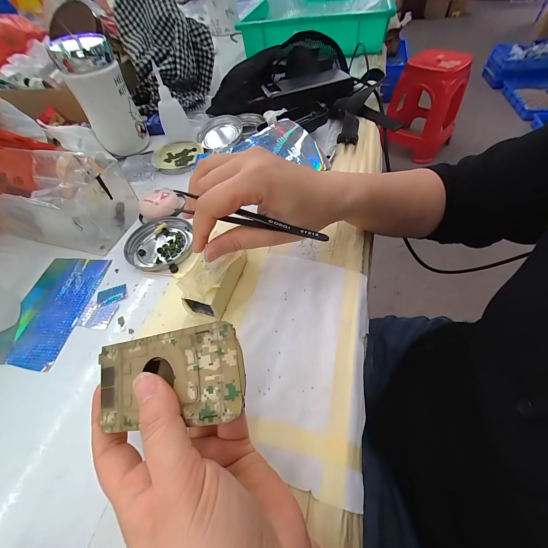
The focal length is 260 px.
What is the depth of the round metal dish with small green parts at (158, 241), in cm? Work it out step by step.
Edge pixels: (124, 245), (191, 245)
Real size ~ 8.0 cm
Apparent size = 191 - 124 = 67 px
Depth = focal length * real size / apparent size = 260 * 8.0 / 67 = 31.0 cm
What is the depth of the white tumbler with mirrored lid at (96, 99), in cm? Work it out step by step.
Edge pixels: (69, 35), (138, 153)
Real size ~ 20.9 cm
Apparent size = sqrt((138 - 69)**2 + (153 - 35)**2) = 137 px
Depth = focal length * real size / apparent size = 260 * 20.9 / 137 = 39.7 cm
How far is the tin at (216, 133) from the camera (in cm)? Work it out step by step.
Edge pixels: (197, 133), (242, 133)
Real size ~ 7.4 cm
Apparent size = 242 - 197 = 45 px
Depth = focal length * real size / apparent size = 260 * 7.4 / 45 = 42.8 cm
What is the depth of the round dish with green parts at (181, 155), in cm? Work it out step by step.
Edge pixels: (152, 158), (203, 153)
Real size ~ 8.2 cm
Apparent size = sqrt((203 - 152)**2 + (158 - 153)**2) = 51 px
Depth = focal length * real size / apparent size = 260 * 8.2 / 51 = 41.8 cm
